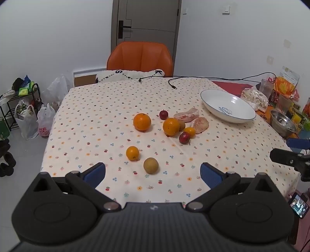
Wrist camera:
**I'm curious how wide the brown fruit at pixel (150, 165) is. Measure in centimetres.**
2.9

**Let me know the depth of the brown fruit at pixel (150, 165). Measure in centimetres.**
23.7

